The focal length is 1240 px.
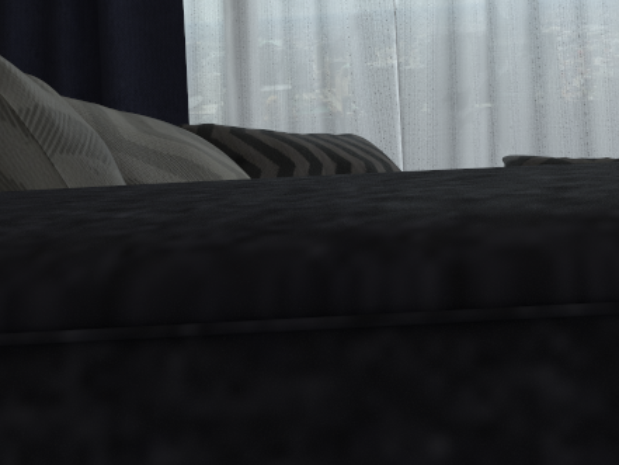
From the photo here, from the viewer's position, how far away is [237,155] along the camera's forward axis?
2446 mm

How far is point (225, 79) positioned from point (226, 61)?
2.1 inches

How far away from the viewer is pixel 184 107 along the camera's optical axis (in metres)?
3.54

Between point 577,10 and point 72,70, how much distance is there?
4.73 feet

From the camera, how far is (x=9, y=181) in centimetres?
81

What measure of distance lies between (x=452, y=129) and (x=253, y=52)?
0.62 meters

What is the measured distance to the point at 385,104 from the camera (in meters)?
3.47

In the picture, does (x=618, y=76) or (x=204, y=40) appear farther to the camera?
(x=204, y=40)

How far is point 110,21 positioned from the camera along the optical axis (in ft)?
11.6

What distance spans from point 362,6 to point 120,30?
69cm

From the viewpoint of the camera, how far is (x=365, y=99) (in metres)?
3.49

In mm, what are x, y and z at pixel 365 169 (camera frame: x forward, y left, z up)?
(2588, -116, 130)

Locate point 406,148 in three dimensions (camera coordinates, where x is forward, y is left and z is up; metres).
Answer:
(3.46, -0.27, 0.23)

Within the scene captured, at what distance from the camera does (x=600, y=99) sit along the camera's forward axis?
3372 mm

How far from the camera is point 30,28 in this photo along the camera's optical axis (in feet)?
11.8

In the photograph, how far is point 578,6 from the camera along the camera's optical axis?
132 inches

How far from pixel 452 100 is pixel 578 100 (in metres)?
0.35

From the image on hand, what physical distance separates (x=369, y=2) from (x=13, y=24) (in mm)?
1011

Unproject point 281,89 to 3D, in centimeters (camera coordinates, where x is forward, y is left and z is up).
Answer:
(355, 8, 41)
